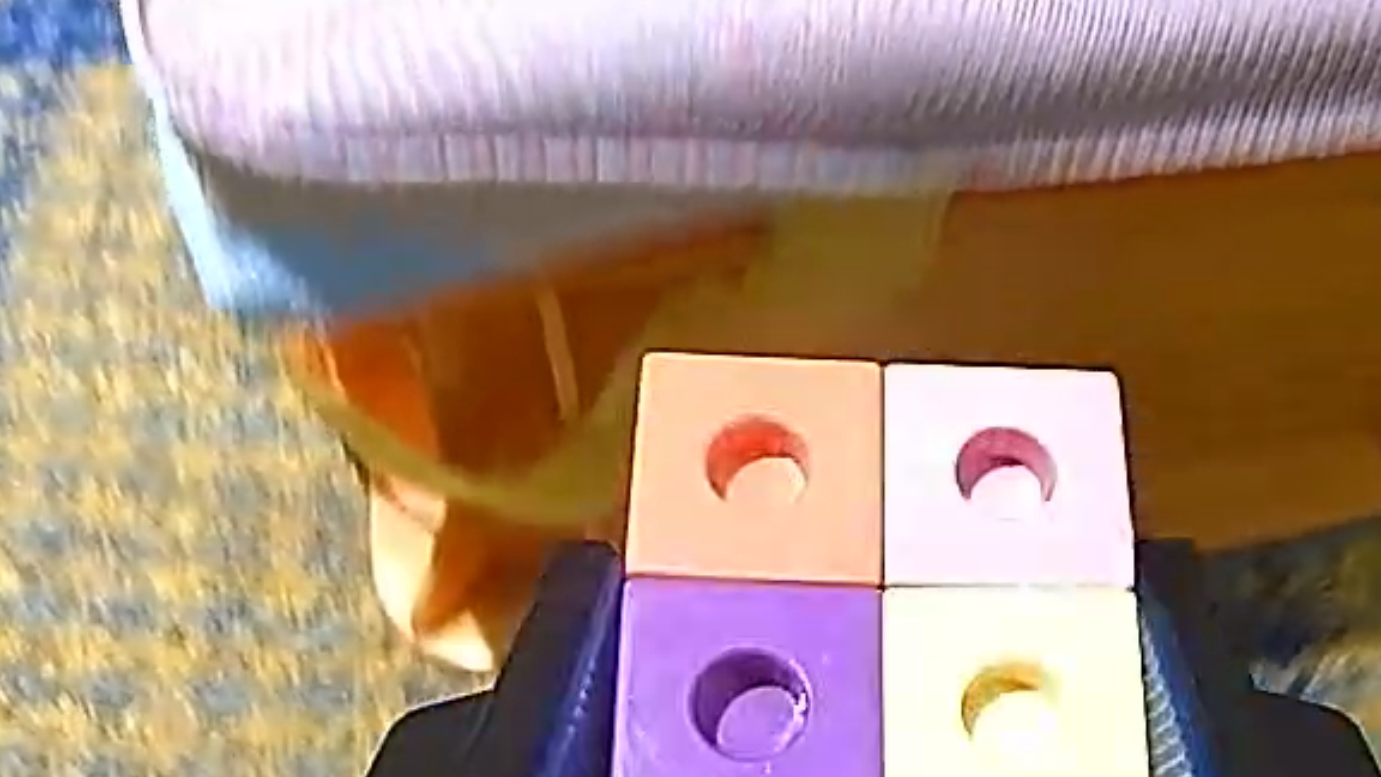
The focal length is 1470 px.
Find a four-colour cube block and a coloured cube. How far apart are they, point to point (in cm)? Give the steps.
Four-colour cube block: at (998, 461), depth ~ 10.7 cm
Coloured cube: at (744, 763), depth ~ 9.0 cm
Offset in the image plane ~ 2.4 cm
Depth offset = 10.7 - 9.0 = 1.7 cm
Total distance = sqrt(offset in the image plane**2 + depth offset**2) = sqrt(2.4**2 + 1.7**2) = 2.9 cm
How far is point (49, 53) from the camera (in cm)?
34.1
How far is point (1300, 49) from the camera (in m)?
0.166
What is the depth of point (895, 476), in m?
0.103
